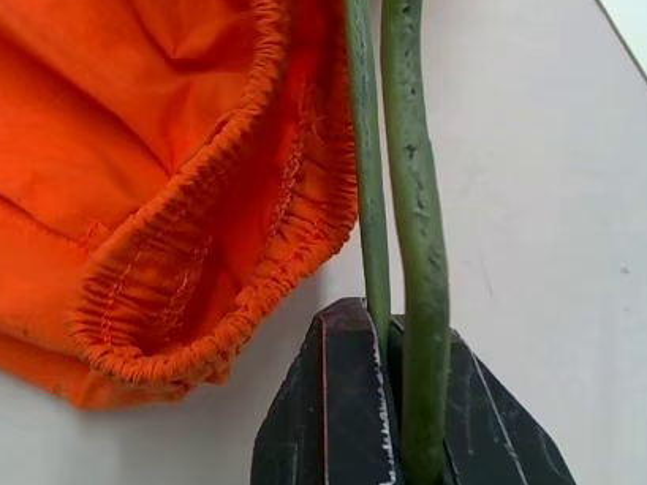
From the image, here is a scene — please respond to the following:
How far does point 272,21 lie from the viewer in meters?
0.105

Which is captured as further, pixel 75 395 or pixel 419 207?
pixel 75 395

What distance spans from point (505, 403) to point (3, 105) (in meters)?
0.145

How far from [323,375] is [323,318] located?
0.011 metres

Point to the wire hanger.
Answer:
[408,176]

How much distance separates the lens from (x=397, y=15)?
0.211 feet

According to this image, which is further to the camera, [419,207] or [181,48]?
[181,48]

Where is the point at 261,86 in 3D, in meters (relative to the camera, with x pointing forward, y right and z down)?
(0.103, -0.010, -0.025)

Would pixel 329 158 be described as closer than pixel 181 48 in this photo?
Yes

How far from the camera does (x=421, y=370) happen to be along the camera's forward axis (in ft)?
0.205

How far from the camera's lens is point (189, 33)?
159mm

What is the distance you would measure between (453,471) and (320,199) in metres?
0.059

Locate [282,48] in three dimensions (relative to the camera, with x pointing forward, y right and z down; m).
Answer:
(0.105, -0.007, -0.032)

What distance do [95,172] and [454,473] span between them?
0.109 meters

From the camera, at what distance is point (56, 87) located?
15.8 centimetres

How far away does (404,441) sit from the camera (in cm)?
6.3

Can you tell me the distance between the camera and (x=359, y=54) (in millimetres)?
84

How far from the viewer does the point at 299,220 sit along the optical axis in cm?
10.9
